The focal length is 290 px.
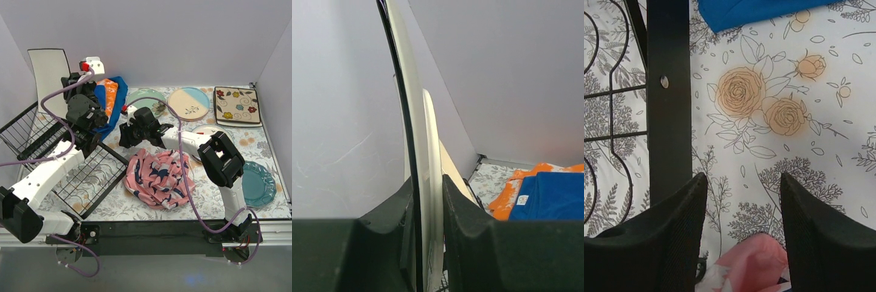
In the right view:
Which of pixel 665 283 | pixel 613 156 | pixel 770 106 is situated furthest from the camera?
pixel 613 156

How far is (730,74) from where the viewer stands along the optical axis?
227 mm

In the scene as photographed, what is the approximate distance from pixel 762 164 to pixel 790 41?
0.299ft

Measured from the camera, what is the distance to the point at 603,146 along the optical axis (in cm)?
27.4

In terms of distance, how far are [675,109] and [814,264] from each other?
0.140 metres

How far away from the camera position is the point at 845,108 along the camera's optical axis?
0.634 feet

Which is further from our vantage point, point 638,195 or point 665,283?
point 638,195

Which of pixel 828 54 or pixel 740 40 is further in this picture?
pixel 740 40

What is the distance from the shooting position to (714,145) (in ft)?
0.755

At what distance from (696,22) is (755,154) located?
0.391 ft

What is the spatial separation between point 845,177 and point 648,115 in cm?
13.1

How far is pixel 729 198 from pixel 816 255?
0.514ft

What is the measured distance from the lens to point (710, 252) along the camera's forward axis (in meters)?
0.228

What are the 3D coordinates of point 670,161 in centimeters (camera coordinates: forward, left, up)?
(18.3, 3.6, -0.9)

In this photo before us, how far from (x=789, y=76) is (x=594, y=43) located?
19.3 cm

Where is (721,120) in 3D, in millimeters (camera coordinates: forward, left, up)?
(228, 6, 20)

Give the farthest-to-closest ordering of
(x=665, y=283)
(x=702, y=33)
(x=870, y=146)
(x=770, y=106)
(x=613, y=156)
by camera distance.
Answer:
(x=613, y=156) → (x=702, y=33) → (x=770, y=106) → (x=870, y=146) → (x=665, y=283)

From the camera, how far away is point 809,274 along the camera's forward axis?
0.077m

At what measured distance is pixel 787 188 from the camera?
4.67 inches

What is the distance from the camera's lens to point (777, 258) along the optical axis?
0.199 m

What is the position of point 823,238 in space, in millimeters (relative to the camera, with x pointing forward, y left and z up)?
(66, -22, -21)

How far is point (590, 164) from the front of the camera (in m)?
0.279

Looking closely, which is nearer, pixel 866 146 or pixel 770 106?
pixel 866 146
